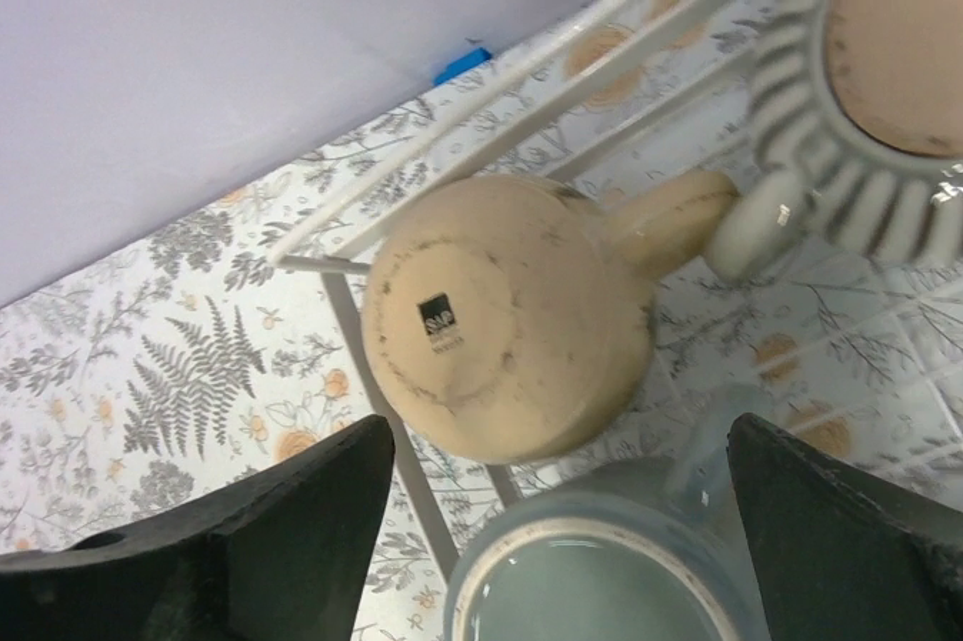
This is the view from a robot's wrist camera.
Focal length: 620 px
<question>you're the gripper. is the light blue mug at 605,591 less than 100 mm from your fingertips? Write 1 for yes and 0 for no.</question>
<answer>1</answer>
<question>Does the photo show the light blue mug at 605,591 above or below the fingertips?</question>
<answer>below</answer>
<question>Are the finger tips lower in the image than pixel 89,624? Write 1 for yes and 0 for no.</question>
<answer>0</answer>
